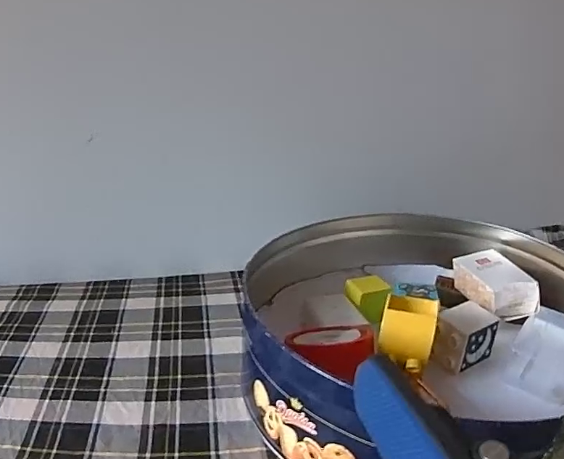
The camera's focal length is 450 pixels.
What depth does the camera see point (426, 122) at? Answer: Its depth is about 44.7 centimetres.
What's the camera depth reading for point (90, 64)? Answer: It's 35.6 centimetres away.
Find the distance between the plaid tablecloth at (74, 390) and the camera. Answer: Roughly 25.6 centimetres.
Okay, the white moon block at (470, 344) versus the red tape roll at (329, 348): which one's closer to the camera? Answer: Closer: the red tape roll
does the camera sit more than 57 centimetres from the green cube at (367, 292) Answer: no
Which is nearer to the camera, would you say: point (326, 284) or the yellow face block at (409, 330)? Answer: The yellow face block at (409, 330) is the nearer one.
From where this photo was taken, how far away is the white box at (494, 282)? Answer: Approximately 31.1 centimetres.
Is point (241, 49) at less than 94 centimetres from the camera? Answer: yes
